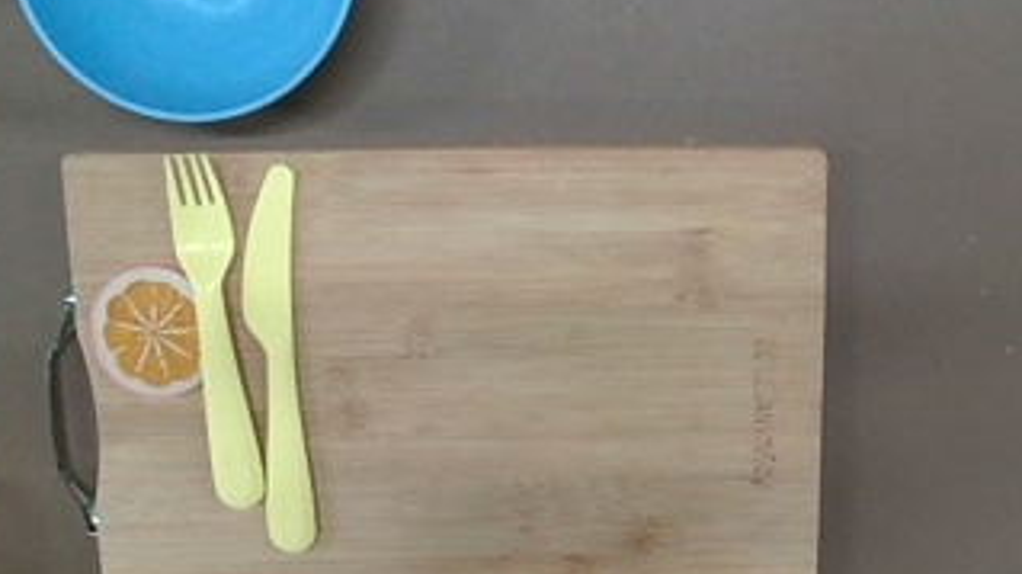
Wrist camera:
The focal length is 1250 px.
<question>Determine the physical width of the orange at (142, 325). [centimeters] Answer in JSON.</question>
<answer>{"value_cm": 4.7}</answer>
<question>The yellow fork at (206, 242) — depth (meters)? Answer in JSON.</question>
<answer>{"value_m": 0.532}</answer>
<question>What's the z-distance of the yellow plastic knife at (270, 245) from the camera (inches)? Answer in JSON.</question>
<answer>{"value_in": 21.1}</answer>
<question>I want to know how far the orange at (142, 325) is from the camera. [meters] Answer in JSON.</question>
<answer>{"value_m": 0.541}</answer>
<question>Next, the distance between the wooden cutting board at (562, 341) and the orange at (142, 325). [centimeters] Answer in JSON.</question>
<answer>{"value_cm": 18.3}</answer>
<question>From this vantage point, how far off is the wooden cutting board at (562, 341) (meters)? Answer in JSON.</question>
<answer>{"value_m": 0.549}</answer>
